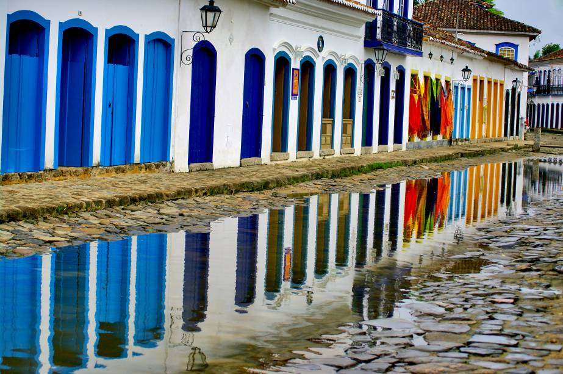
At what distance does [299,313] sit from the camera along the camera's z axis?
6.35m

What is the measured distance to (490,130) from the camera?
44.8 meters

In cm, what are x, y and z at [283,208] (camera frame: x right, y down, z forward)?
(3, 30, 1279)

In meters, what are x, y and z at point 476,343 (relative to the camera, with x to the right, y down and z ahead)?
(1.17, 0.94, 5.59)

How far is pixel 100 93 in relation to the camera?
14.5m

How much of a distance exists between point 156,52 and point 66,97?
2390mm

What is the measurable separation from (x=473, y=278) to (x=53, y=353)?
397 cm

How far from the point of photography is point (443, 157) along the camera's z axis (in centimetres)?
2769

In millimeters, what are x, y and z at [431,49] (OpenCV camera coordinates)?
(5437, -4995, 33656)

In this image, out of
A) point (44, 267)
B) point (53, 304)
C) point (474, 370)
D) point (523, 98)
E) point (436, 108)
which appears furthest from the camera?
point (523, 98)

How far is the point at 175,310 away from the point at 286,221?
5151 millimetres

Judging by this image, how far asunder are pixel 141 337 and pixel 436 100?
98.5ft

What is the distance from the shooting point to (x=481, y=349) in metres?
5.44

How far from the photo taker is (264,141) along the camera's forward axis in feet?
66.9

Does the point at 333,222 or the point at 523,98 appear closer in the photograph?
the point at 333,222

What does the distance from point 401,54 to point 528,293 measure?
2365cm

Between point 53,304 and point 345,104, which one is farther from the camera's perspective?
point 345,104

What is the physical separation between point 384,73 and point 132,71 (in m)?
14.6

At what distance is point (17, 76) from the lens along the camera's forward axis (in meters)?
12.9

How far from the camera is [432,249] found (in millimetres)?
9555

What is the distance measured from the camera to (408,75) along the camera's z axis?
31.1m

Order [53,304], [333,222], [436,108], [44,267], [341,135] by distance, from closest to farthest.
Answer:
[53,304], [44,267], [333,222], [341,135], [436,108]

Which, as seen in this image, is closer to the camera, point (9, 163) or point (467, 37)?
point (9, 163)
